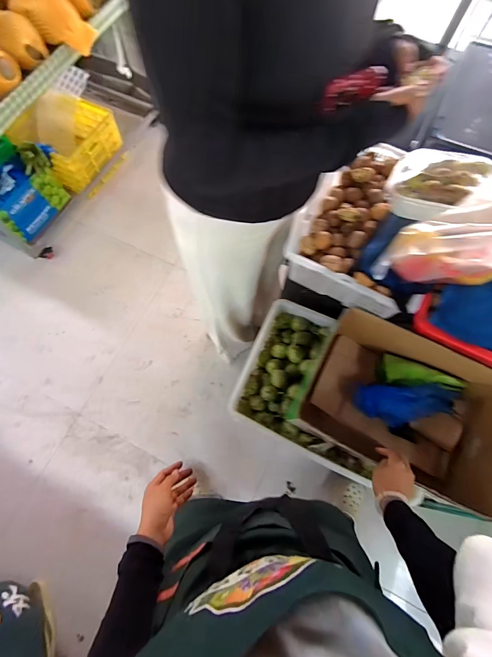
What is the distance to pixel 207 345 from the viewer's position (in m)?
1.467

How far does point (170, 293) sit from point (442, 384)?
117.5cm

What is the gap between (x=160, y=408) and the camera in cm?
138.9

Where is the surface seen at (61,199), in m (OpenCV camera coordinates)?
(-0.947, -0.658, 1.647)

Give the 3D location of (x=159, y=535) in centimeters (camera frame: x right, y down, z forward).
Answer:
(-13.1, 30.9, 50.6)

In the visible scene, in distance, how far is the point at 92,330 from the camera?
1.505 meters

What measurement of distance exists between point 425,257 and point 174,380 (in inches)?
43.53

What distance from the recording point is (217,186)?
48.5cm

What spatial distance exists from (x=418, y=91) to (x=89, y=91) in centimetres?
212.4

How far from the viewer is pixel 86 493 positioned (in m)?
1.269

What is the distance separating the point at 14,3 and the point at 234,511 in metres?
1.753

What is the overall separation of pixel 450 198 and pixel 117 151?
1638mm

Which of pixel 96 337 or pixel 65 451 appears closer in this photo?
pixel 65 451

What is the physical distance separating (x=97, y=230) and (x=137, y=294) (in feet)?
1.386

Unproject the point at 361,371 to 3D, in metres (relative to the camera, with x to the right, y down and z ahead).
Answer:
(0.299, 0.112, 0.886)

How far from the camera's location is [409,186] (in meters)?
0.666

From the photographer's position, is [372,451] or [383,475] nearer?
[383,475]

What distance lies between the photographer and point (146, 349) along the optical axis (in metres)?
1.458

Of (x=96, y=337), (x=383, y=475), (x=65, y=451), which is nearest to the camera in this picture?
(x=383, y=475)

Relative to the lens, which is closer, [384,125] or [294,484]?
[384,125]

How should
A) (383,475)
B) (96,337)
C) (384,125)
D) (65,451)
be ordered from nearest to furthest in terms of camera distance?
(384,125), (383,475), (65,451), (96,337)

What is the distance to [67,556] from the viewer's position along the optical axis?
1200 mm

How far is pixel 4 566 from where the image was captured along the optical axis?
1167 mm
